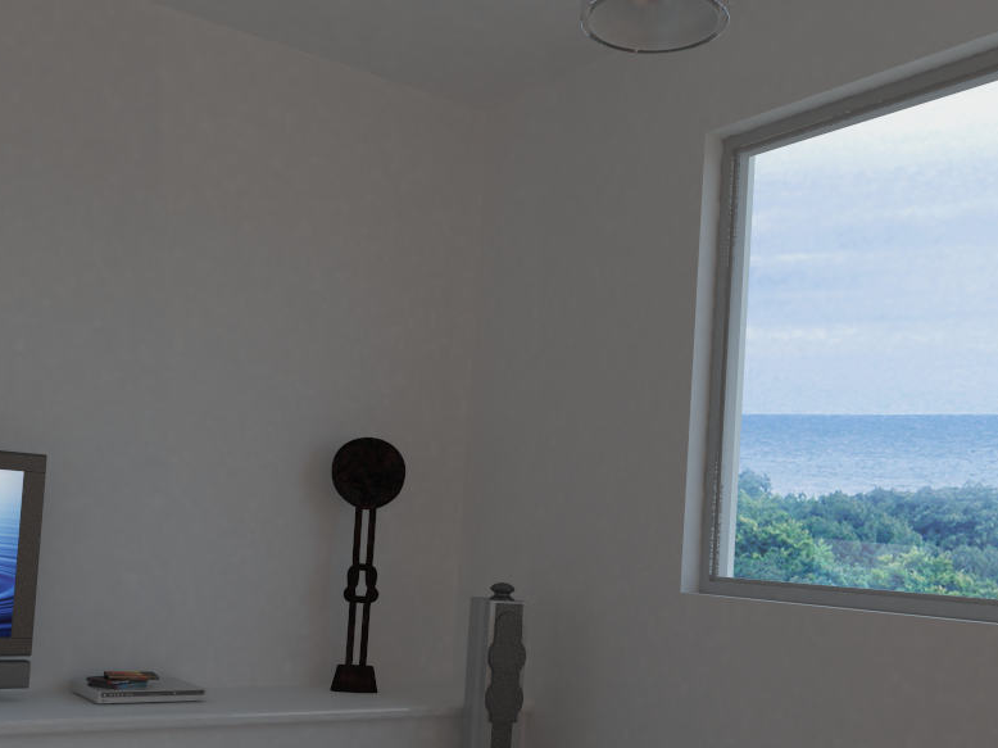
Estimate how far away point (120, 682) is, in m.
4.41
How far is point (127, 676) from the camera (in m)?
4.44
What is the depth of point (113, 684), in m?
4.41
